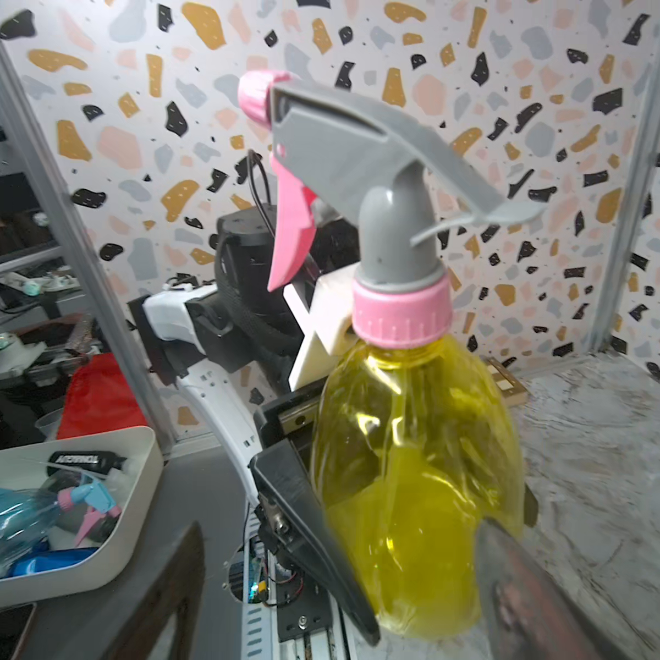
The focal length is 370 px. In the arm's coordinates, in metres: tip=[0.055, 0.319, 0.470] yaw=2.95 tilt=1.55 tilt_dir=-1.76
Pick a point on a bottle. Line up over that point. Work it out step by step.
Bottle: pixel (411, 413)
Going straight down, the gripper lands: below the picture
Offset right in the picture ≈ 0.023 m
Offset up in the picture ≈ 0.031 m
Picture right, in the arm's axes = (cos(yaw), sin(yaw)) = (cos(2.95), sin(2.95)) = (-0.982, 0.190)
Picture up, in the arm's axes = (-sin(yaw), cos(yaw)) = (-0.190, -0.982)
Move = offset right × picture right + offset up × picture up = 0.023 × (-0.982, 0.190) + 0.031 × (-0.190, -0.982) = (-0.028, -0.026) m
New position = tip + move = (0.055, 0.319) + (-0.028, -0.026) = (0.027, 0.293) m
Distance to move = √((-0.028)² + (-0.026)²) = 0.038 m
Lined up before moving (within 0.02 m)? 0.038 ≥ 0.02, so no
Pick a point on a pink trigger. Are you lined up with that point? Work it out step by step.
Pink trigger: pixel (293, 237)
Going straight down, the gripper lands: below the picture
Offset right in the picture ≈ -0.012 m
Offset up in the picture ≈ 0.075 m
Picture right, in the arm's axes = (cos(yaw), sin(yaw)) = (cos(2.95), sin(2.95)) = (-0.982, 0.190)
Picture up, in the arm's axes = (-sin(yaw), cos(yaw)) = (-0.190, -0.982)
Move = offset right × picture right + offset up × picture up = -0.012 × (-0.982, 0.190) + 0.075 × (-0.190, -0.982) = (-0.002, -0.076) m
New position = tip + move = (0.055, 0.319) + (-0.002, -0.076) = (0.053, 0.243) m
Distance to move = √((-0.002)² + (-0.076)²) = 0.076 m
Lined up (within 0.02 m)? 0.076 ≥ 0.02, so no
